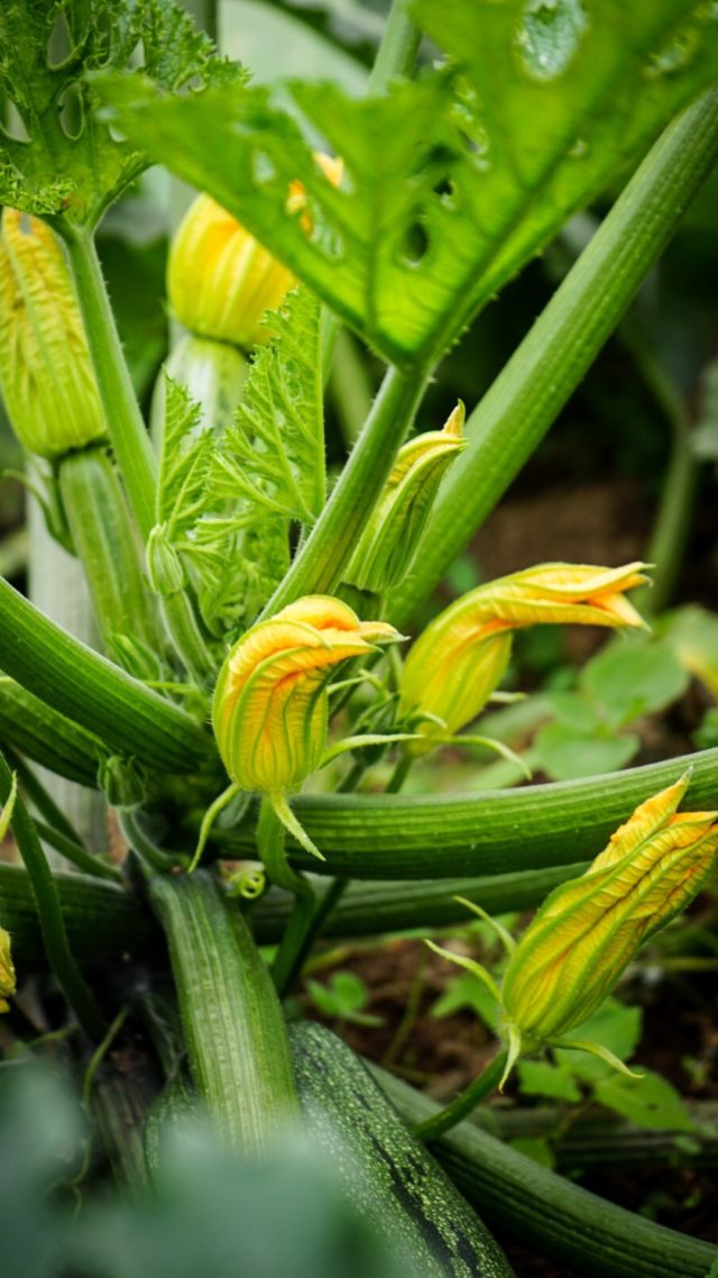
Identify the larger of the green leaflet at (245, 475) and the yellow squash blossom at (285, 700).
The green leaflet
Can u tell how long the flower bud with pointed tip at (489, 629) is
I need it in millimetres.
~96 millimeters
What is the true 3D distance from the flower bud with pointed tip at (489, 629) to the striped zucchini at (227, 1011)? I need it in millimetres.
~157 millimeters
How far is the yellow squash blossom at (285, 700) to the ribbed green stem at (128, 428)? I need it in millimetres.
~138 millimeters
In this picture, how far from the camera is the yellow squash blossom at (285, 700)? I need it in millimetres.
~608 millimeters
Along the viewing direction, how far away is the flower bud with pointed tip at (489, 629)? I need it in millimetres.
~705 millimeters
